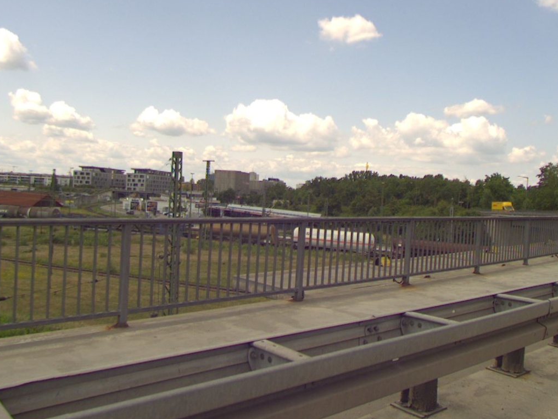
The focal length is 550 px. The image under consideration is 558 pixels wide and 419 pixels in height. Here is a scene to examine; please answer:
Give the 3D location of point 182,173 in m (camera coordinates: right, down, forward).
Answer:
(-4.71, -1.68, 26.26)

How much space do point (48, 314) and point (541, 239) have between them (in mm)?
35215

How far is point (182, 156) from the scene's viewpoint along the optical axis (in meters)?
26.2

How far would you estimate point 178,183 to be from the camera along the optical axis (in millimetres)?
26073

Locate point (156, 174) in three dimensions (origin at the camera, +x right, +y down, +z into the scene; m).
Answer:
(-5.58, -1.53, 24.53)

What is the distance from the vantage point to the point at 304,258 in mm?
6667

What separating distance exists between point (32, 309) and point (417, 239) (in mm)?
37803

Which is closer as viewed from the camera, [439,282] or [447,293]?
[447,293]

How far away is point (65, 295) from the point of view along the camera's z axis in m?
45.0

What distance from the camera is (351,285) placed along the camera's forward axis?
791 cm

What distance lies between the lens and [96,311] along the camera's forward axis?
131 feet

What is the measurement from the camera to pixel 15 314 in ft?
109

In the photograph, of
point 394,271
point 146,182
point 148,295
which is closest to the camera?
point 394,271

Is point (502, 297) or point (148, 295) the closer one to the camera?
point (502, 297)

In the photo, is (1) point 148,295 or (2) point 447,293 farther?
(1) point 148,295

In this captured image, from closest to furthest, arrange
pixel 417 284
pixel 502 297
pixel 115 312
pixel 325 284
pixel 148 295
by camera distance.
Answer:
pixel 325 284 < pixel 502 297 < pixel 417 284 < pixel 115 312 < pixel 148 295

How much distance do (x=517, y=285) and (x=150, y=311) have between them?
116ft

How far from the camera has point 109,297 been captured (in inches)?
1772

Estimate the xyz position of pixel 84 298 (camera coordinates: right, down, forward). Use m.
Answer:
(-15.89, 6.99, 44.06)

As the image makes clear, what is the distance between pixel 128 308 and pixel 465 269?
3532cm

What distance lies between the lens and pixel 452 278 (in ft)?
29.7

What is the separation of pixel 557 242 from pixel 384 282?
6.93 m

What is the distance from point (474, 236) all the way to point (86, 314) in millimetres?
34957
